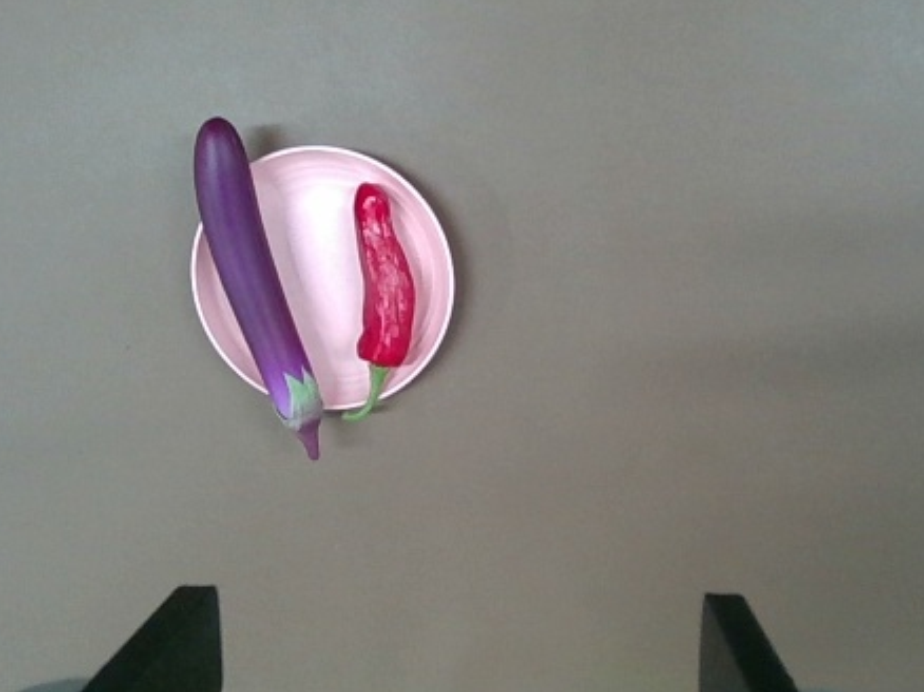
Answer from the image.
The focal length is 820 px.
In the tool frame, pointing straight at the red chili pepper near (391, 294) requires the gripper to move up.
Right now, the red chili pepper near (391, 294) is 442 mm from the gripper tips.
